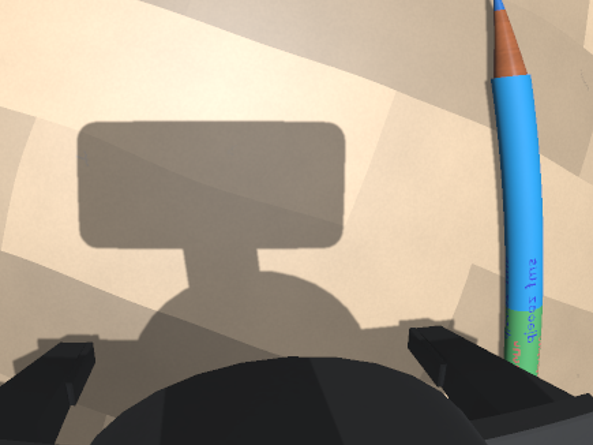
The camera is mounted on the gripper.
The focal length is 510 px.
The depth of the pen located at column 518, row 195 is 12.0 centimetres.
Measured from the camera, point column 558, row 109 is 12.8 centimetres away.
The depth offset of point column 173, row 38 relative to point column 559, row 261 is -2.8 centimetres.
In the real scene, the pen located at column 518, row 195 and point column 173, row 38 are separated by 9.1 centimetres, point to point.
